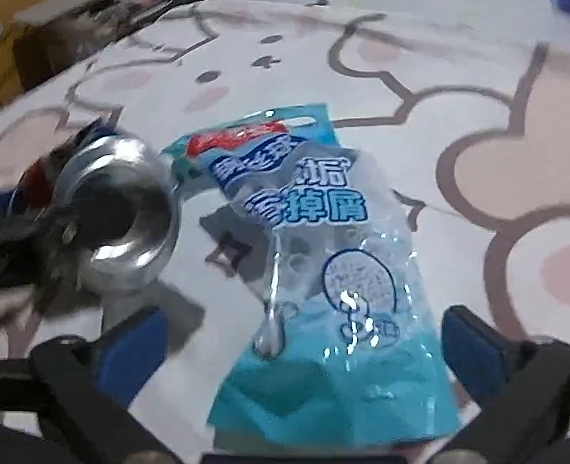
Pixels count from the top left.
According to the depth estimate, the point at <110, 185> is twenty-one centimetres from the camera.
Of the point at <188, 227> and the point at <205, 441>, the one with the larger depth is the point at <188, 227>.
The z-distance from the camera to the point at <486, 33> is forty-one centimetres.
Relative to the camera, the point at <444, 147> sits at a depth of thirty-two centimetres.
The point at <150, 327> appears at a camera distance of twelve centimetres.
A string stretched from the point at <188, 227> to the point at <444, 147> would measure seventeen centimetres.
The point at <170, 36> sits sixty-two centimetres from the camera.
